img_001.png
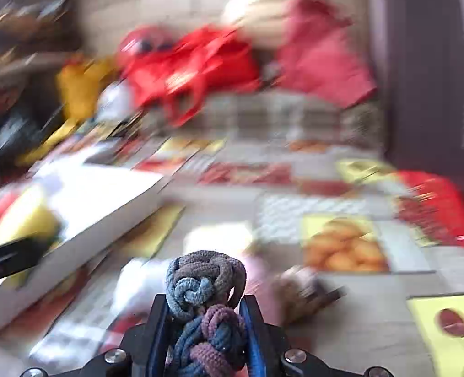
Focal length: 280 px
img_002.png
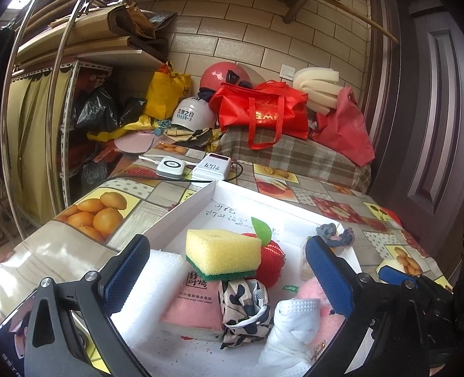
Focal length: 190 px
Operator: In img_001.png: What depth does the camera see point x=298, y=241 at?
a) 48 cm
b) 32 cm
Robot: b
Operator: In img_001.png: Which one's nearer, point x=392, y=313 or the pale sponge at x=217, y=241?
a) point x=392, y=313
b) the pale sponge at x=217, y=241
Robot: a
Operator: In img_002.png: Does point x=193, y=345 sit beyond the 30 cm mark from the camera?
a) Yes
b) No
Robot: b
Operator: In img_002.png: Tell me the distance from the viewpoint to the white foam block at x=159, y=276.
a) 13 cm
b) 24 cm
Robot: a
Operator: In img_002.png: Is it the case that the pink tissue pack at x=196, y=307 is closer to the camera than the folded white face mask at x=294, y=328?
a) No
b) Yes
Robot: a
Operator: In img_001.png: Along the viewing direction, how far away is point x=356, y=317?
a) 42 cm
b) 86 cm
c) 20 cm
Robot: c
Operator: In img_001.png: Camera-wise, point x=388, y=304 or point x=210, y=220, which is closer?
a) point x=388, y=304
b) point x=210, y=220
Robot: a
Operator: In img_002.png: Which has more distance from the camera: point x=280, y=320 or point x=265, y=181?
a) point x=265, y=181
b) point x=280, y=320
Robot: a
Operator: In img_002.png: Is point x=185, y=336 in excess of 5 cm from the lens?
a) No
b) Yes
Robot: b
